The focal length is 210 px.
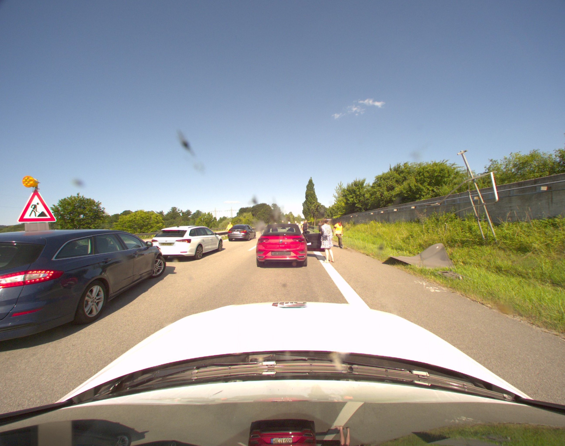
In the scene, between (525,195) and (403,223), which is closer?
(525,195)

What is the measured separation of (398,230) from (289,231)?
10612mm

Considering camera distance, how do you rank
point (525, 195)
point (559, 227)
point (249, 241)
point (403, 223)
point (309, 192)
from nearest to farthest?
point (559, 227)
point (525, 195)
point (403, 223)
point (249, 241)
point (309, 192)

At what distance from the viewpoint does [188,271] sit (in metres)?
6.80

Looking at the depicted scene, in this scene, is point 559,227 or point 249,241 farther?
point 249,241

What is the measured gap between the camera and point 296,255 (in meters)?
6.90

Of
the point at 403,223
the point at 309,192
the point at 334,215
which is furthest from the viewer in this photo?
the point at 309,192

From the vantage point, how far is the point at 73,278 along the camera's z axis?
298 centimetres

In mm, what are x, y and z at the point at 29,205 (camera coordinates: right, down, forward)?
(-8067, -502, 6624)

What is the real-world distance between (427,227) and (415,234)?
664 mm

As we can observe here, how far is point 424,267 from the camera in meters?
6.42

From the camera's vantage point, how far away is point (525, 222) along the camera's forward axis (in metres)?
7.22

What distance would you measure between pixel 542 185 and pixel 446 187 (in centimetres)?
884

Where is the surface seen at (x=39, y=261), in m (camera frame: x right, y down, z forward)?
(-3.15, 0.50, 2.70)

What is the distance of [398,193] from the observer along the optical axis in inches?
730

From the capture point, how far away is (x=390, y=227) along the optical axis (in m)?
16.2

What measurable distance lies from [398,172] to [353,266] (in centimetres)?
1889

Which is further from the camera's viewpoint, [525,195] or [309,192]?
[309,192]

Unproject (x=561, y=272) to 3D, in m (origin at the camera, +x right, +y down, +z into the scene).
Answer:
(6.58, 1.19, 5.06)

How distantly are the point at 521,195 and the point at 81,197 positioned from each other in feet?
147

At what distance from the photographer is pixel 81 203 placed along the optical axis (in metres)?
30.9

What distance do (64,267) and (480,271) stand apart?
9.28m

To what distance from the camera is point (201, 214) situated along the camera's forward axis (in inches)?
2794
